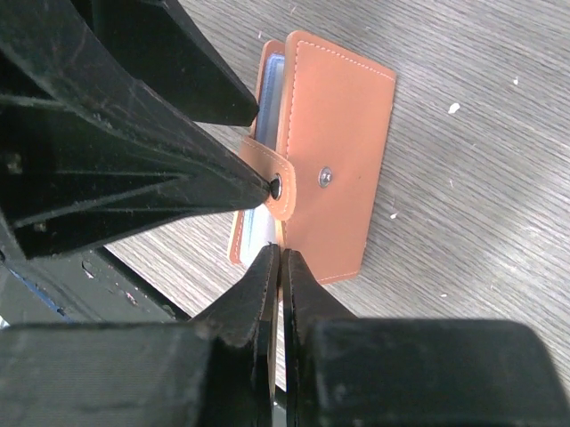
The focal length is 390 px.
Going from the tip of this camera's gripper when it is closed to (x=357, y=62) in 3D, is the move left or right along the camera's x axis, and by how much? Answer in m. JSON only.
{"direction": "right", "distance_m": 0.033}

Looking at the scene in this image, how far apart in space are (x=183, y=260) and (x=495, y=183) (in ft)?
0.62

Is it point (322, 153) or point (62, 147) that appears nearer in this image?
point (62, 147)

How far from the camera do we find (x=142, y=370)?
3.1cm

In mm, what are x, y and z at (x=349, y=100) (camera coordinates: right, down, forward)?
(28, -48, 164)

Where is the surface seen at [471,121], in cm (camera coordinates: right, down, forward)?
(9.3, -4.6, 19.0)

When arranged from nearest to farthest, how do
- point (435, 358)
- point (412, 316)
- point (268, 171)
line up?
point (435, 358) → point (268, 171) → point (412, 316)

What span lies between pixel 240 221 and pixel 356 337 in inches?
5.65

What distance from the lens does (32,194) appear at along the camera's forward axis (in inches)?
3.89

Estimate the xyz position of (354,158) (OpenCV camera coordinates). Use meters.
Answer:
(0.031, -0.025, 0.175)

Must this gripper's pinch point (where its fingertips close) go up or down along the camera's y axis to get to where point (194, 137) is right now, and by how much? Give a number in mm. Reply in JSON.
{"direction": "up", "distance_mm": 38}

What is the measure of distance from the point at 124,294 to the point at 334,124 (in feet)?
0.65

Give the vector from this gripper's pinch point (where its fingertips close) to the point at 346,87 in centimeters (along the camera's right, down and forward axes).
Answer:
(2.8, -7.0, 1.1)

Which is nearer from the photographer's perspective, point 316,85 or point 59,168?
point 59,168

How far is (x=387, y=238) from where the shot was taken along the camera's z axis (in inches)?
8.23

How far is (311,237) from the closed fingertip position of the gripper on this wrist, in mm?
20

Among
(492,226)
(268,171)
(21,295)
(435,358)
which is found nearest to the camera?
(435,358)

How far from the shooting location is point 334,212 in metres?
0.17

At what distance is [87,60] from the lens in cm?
7.3

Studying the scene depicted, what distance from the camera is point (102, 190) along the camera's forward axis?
0.352ft

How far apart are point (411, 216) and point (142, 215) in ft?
0.45

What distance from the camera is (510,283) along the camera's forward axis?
0.19 meters

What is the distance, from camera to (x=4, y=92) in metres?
0.07

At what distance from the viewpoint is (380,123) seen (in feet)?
0.61

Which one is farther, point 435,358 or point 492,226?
point 492,226

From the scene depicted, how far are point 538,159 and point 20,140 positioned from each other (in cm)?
20.6
